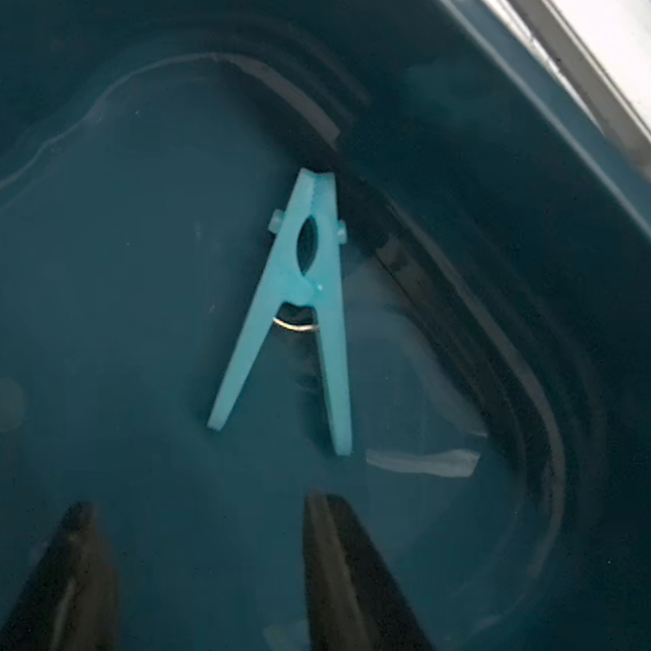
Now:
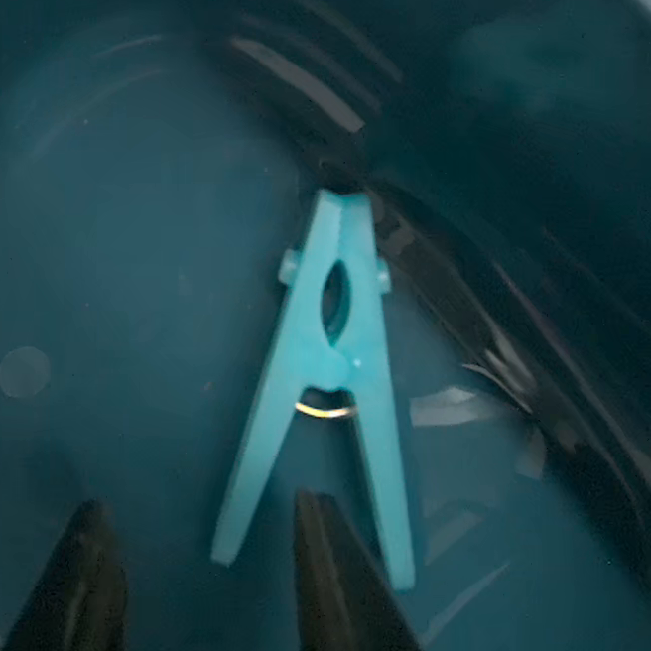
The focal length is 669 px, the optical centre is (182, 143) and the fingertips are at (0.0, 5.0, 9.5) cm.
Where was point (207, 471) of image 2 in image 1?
[208, 367]
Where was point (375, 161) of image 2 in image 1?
[344, 155]
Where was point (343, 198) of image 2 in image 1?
[317, 175]
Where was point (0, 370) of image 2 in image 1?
[59, 278]
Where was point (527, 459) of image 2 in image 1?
[437, 367]
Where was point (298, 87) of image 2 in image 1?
[289, 101]
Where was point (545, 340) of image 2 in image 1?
[453, 287]
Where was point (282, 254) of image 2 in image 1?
[271, 213]
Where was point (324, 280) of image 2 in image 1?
[299, 229]
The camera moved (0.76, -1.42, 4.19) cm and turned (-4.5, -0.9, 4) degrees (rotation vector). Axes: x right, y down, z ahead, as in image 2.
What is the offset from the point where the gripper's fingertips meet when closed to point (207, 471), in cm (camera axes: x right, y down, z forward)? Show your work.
Same point in image 1: (208, 367)
Lens distortion: small
Without the rotation = (208, 367) rotated by (4.5, 0.9, -4) degrees = (231, 308)
Shift in y = 308 - 471 = -163 px
Pixels from centre = 308 - 143 = 165 px
Depth = (focal length · move down - pixels from centre · move ahead) / shift = (669 · (-1.42) - 165 · 4.19) / (-163) = (-949.98 - 691.35) / (-163) = -1641.33 / (-163) = 10.1 cm
Right of the camera ≈ 0.4 cm
Down from the camera ≈ 4.6 cm
From the fingertips = (right, down, depth) - fingertips = (0.4, 4.6, 10.1) - (0.0, 5.0, 9.5) = (0.4, -0.4, 0.6) cm
Would closing now pinch that exact spot? maybe
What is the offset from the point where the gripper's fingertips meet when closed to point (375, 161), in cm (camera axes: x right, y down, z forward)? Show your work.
Same point in image 1: (344, 155)
Lens distortion: small
Without the rotation = (344, 155) rotated by (4.5, 0.9, -4) degrees = (354, 91)
Shift in y = 91 - 161 = -70 px
Pixels from centre = 91 - 143 = -52 px
Depth = (focal length · move down - pixels from centre · move ahead) / shift = (669 · (-1.42) - (-52) · 4.19) / (-70) = (-949.98 - (-217.88)) / (-70) = -732.1 / (-70) = 10.5 cm
Right of the camera = (x - centre x) · depth / focal length = (375 - 182) · 10.5 / 669 = 3.0 cm
Down from the camera = (y - centre y) · depth / focal length = (161 - 143) · 10.5 / 669 = 0.3 cm
From the fingertips = (right, down, depth) - fingertips = (3.0, 0.3, 10.5) - (0.0, 5.0, 9.5) = (3.0, -4.7, 1.0) cm
Would closing now pinch that exact spot? no
